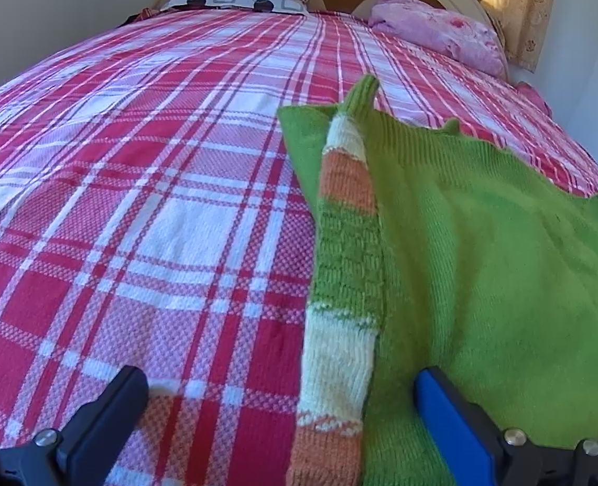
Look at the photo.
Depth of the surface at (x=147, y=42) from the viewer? 47.9 centimetres.
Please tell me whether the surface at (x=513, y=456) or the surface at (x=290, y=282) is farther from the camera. The farther one is the surface at (x=290, y=282).
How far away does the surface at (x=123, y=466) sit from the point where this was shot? Close to 7.3 centimetres.
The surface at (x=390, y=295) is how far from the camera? I'd estimate 11.4 centimetres.
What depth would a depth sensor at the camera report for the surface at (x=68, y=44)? That's 114.6 centimetres.
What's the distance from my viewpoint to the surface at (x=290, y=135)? 19.9 centimetres from the camera.
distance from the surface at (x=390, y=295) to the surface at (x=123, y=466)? Estimated: 11.2 centimetres.
